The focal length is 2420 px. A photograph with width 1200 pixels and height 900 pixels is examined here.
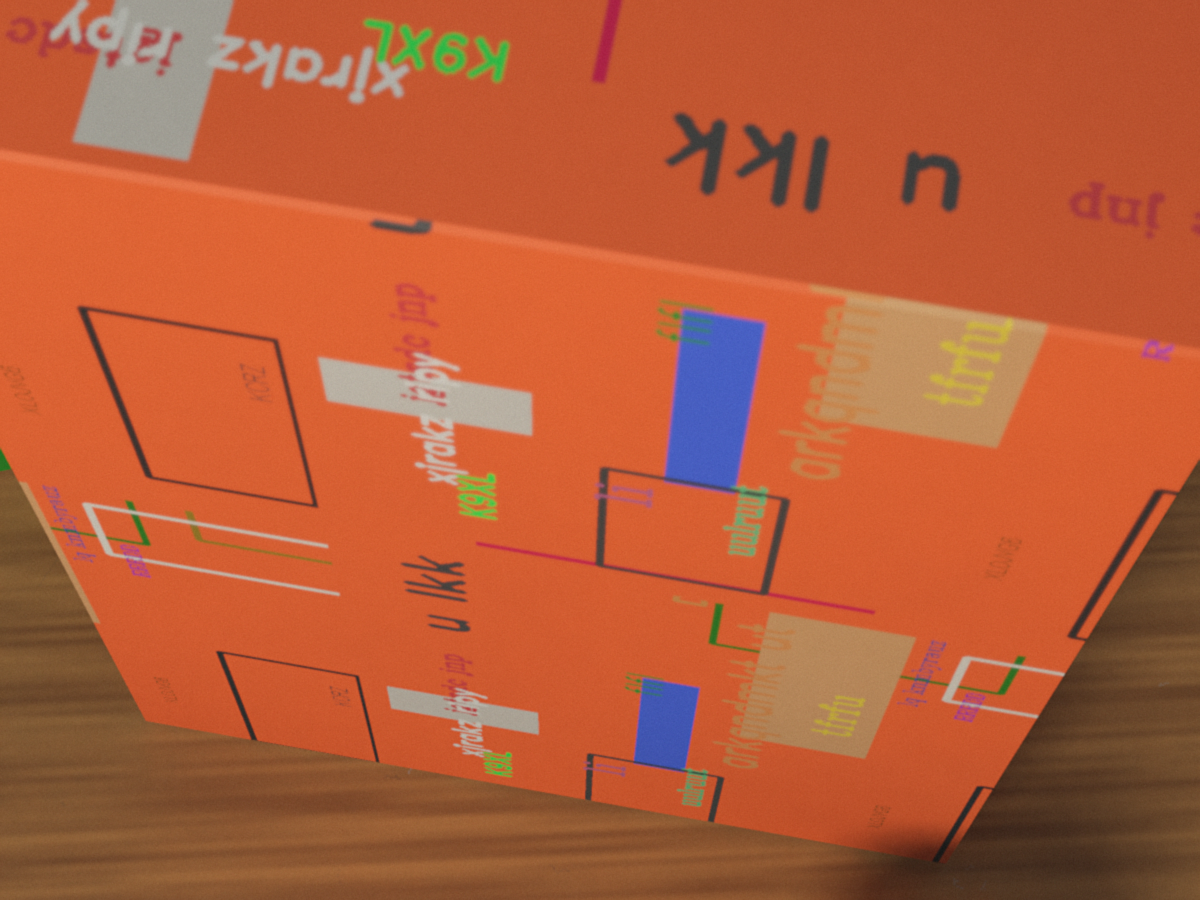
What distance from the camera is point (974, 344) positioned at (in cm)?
26.3

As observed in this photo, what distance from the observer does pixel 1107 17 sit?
0.272m

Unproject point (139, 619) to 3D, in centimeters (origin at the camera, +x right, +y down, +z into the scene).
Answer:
(-7.8, 2.9, 40.8)

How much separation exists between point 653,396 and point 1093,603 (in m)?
0.075

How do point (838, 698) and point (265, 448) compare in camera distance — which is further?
point (838, 698)

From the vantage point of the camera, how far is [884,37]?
0.889 feet

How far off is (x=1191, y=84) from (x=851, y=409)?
0.053 metres

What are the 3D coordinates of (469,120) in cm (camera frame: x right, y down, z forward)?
(-1.4, -3.6, 26.6)

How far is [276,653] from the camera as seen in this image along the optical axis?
1.351 ft

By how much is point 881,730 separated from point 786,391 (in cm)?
12.4

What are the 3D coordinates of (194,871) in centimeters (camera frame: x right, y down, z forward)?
(-7.7, 8.0, 45.7)

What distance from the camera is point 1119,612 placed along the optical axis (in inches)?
18.91

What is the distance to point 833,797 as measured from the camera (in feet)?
1.416

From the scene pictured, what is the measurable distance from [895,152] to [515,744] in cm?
19.8

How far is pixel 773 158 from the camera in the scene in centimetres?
26.4

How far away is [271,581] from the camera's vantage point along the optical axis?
1.239 feet

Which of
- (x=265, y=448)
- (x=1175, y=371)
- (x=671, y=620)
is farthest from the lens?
(x=671, y=620)

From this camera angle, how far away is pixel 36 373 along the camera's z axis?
31.7cm

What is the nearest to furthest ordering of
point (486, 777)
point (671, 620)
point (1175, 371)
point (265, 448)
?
point (1175, 371) < point (265, 448) < point (671, 620) < point (486, 777)

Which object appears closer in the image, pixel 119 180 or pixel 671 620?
pixel 119 180

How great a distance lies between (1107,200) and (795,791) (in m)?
0.192

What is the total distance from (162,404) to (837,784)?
0.158m

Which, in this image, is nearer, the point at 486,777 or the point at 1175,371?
the point at 1175,371
